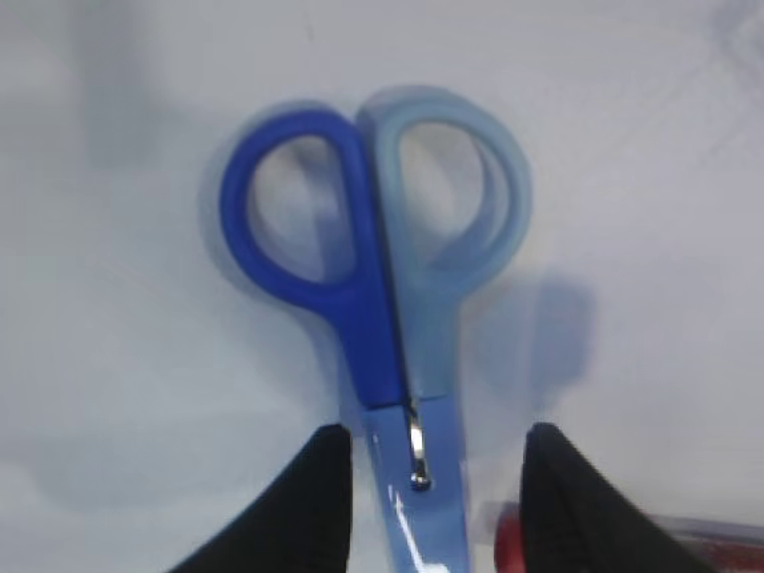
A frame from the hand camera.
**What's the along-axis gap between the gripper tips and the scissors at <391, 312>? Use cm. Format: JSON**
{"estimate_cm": 0.9}

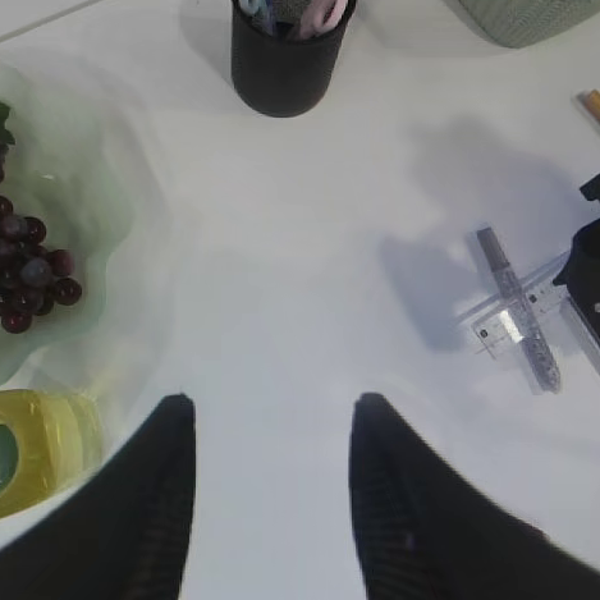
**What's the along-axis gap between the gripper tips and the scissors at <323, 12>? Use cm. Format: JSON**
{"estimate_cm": 33.6}

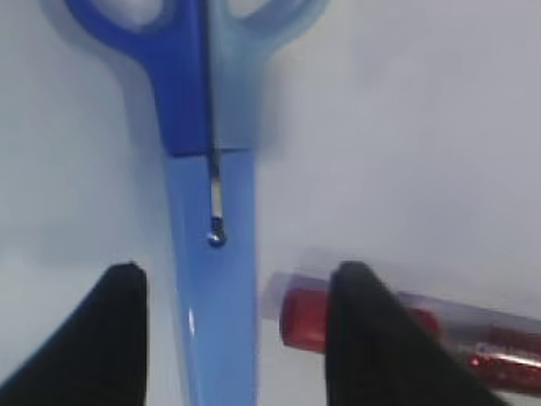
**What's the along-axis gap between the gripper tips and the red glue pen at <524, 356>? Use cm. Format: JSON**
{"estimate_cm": 4.3}

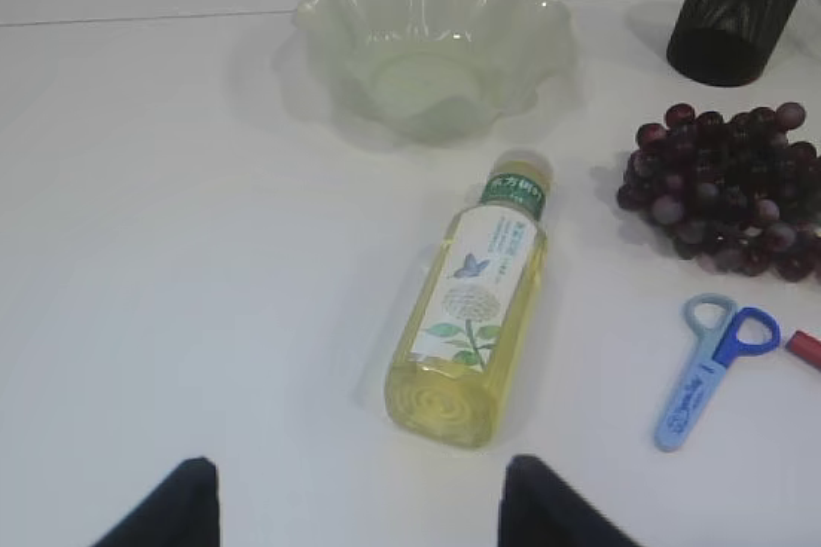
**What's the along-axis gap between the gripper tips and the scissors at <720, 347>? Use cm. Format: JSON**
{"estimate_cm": 29.3}

